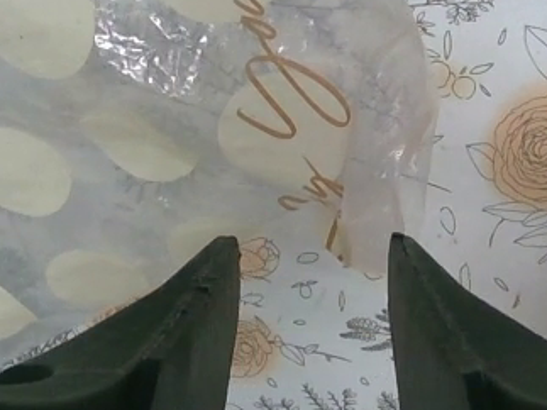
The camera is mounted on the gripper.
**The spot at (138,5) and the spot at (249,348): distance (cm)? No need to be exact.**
The distance from the spot at (138,5) to the spot at (249,348) is 17cm.

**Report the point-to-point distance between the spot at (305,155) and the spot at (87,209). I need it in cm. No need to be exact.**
Taking depth into account, the spot at (305,155) and the spot at (87,209) are 7cm apart.

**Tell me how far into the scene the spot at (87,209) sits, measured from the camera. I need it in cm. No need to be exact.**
Relative to the camera, the spot at (87,209) sits at a depth of 18cm.

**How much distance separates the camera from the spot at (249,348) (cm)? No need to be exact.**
In this image, the depth of the spot at (249,348) is roughly 27cm.

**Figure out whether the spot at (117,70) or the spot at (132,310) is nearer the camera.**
The nearer to the camera, of the spot at (132,310) and the spot at (117,70), is the spot at (132,310).

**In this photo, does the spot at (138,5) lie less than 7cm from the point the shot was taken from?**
no

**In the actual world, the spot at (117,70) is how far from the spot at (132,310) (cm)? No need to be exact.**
The segment joining the spot at (117,70) and the spot at (132,310) has a length of 6cm.

